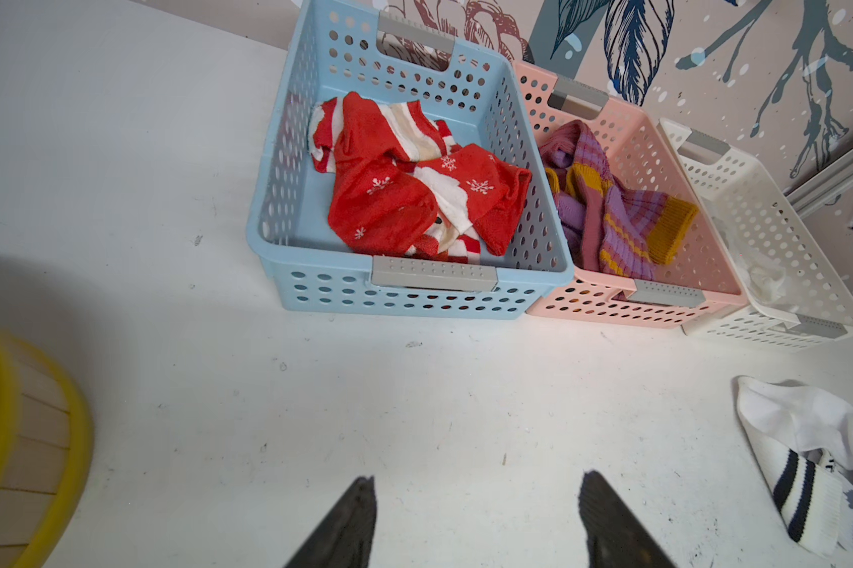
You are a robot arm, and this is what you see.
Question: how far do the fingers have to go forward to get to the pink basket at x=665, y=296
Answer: ~0.191 meters.

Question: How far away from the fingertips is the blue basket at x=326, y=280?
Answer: ~0.163 meters.

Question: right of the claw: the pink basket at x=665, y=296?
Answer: Yes.

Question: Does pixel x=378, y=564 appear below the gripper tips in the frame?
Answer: Yes.

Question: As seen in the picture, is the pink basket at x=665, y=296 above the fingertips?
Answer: Yes.

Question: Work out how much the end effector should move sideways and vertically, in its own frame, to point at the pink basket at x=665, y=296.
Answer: Right by 0.161 meters, down by 0.042 meters.

